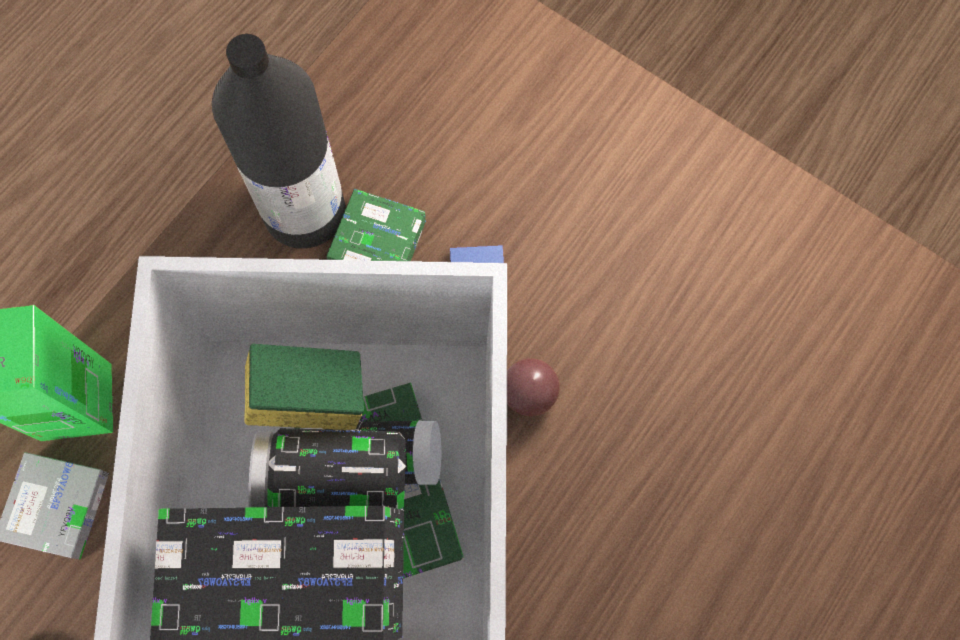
Prompt: Is the bottle at pixel x=279, y=143 further back in the scene than the ball at pixel x=531, y=387?
[A] No
[B] Yes
Response: A

Prompt: How far apart, point to point, are the ball at pixel x=531, y=387 and the box at pixel x=52, y=505?
[A] 276 millimeters
[B] 466 millimeters
[C] 1327 millimeters
[D] 786 millimeters
Response: B

Prompt: What distance separates pixel x=521, y=601 from the camera?
[A] 1556 millimeters
[B] 2504 millimeters
[C] 601 millimeters
[D] 967 millimeters
Response: D

Prompt: For this image, determine the depth of the box at pixel x=52, y=505.
[A] 959 millimeters
[B] 1556 millimeters
Response: A

Prompt: What's the distance to pixel x=459, y=219 from the camera position?
[A] 2044 millimeters
[B] 1079 millimeters
[C] 570 millimeters
Response: B

Prompt: Next, the distance between the bottle at pixel x=279, y=143 and pixel x=420, y=545.
[A] 831 millimeters
[B] 1217 millimeters
[C] 388 millimeters
[D] 568 millimeters
Response: C

Prompt: Which is closer: pixel x=67, y=374, pixel x=443, y=256?
[A] pixel x=67, y=374
[B] pixel x=443, y=256
Response: A

